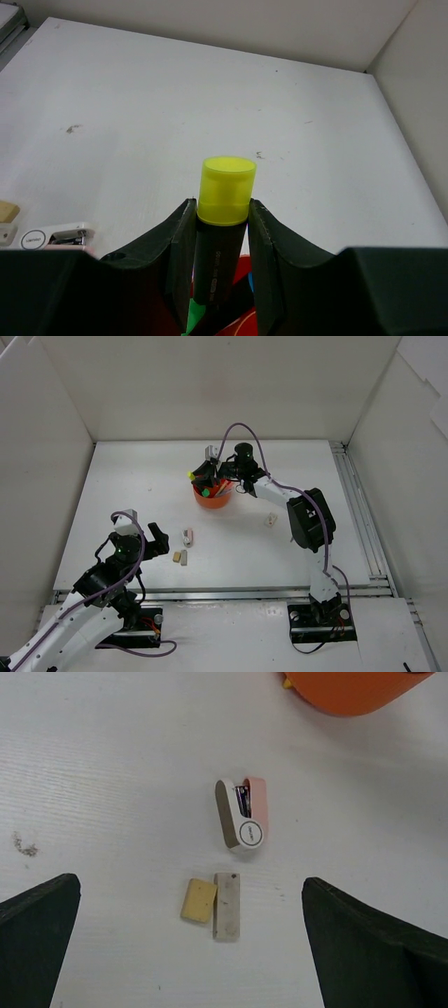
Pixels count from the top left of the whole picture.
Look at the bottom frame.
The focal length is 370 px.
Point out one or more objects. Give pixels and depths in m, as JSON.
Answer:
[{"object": "small pink stapler", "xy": [244, 814], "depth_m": 0.311}, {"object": "desk", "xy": [46, 749], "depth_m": 0.284}]

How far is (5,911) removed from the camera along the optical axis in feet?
0.318

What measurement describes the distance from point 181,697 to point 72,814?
5.70 inches

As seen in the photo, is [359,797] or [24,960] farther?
[359,797]

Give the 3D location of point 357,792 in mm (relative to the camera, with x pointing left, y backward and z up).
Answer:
(-137, -386, 48)

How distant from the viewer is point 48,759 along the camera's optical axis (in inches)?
11.17

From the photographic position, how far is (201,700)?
0.341m

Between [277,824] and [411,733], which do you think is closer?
[277,824]

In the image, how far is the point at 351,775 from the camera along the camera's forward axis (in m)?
0.387

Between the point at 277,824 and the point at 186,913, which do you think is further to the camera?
the point at 277,824

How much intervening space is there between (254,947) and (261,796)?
129 mm

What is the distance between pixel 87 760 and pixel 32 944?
0.713 ft

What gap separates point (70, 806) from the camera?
0.283m

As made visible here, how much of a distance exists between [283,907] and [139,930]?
5.03 inches

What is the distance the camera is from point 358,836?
1.232 feet

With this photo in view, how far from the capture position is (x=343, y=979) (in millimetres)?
109

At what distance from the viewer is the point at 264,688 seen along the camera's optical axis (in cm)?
36.9

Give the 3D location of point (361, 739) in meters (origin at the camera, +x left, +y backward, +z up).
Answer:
(-0.146, -0.401, 0.107)
